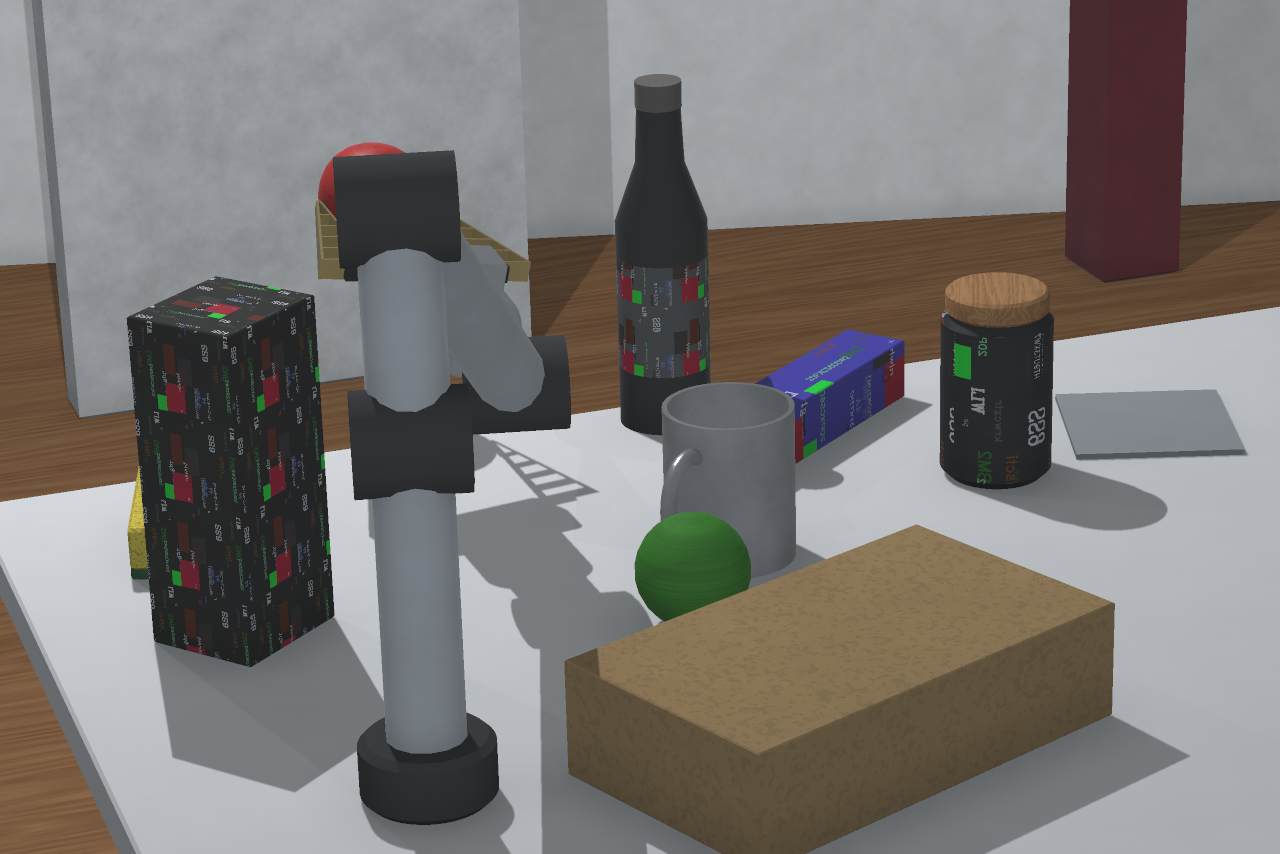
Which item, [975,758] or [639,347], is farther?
[639,347]

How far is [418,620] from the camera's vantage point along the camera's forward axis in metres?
1.765

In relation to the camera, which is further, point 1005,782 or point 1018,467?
point 1018,467

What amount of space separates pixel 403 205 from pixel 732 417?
1.478 feet

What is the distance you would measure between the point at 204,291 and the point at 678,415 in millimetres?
303

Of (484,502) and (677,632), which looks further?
(484,502)

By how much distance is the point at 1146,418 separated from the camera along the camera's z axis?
2284mm

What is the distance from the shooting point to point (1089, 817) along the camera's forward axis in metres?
1.784

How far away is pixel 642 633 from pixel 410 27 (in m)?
2.435

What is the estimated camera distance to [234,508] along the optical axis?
194.1cm

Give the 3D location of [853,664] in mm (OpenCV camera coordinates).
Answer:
(110, 122, 1804)

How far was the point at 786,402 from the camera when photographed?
2082 mm

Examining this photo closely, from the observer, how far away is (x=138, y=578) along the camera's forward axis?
2.092 m

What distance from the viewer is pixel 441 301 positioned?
173.6 cm

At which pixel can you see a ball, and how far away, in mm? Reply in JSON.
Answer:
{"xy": [690, 564], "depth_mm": 1970}

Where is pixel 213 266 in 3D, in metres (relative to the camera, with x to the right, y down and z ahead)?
(-0.512, -0.193, 4.212)

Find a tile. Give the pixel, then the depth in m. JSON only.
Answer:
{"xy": [1148, 424], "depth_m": 2.274}

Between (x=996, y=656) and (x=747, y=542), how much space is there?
282 millimetres

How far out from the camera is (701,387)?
210.3cm
